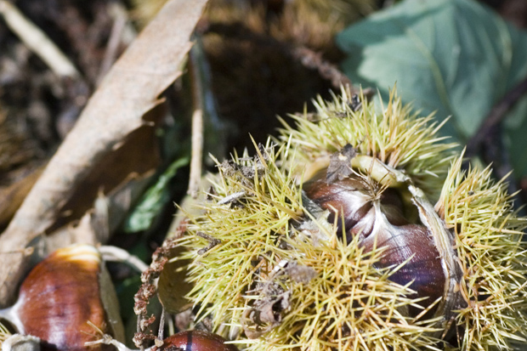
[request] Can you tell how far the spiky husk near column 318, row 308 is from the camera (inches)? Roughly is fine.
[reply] 6 inches
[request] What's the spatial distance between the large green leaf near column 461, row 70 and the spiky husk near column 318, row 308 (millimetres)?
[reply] 118 millimetres
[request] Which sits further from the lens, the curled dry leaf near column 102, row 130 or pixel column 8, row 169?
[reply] Pixel column 8, row 169
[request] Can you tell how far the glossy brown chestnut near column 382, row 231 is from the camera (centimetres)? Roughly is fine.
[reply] 17 centimetres
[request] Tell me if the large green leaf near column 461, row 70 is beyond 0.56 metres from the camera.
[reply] No
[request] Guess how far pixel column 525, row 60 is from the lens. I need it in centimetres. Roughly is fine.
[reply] 26 centimetres
